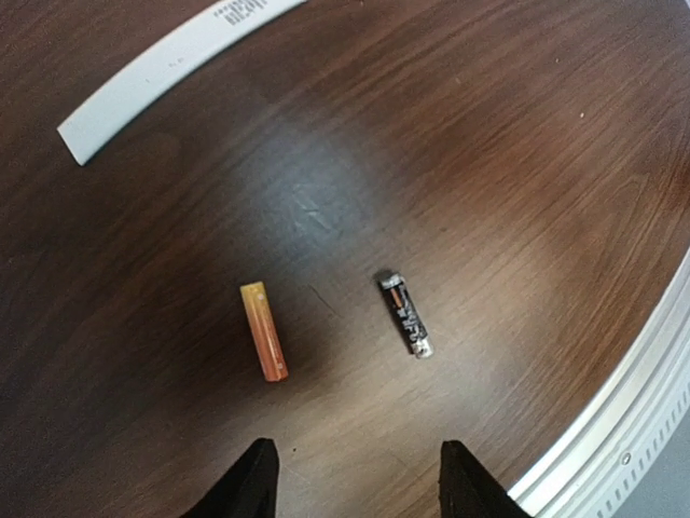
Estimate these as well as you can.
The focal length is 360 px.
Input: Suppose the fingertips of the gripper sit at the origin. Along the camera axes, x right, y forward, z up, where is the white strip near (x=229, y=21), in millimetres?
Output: (-67, 59, 183)
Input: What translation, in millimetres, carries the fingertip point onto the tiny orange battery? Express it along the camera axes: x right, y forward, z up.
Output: (-43, 56, 41)
